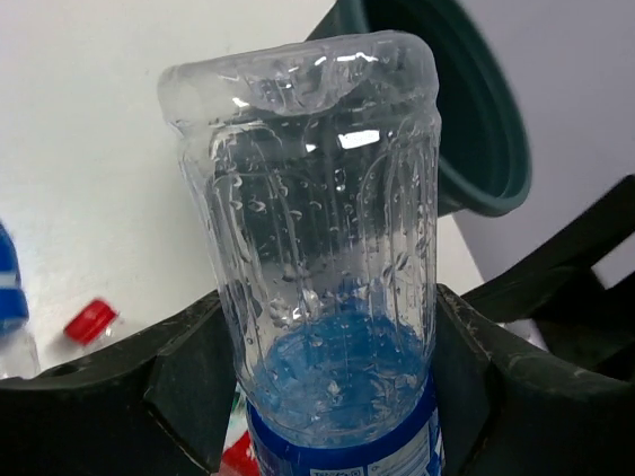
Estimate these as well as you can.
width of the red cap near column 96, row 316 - 2 cm
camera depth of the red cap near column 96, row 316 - 30 cm
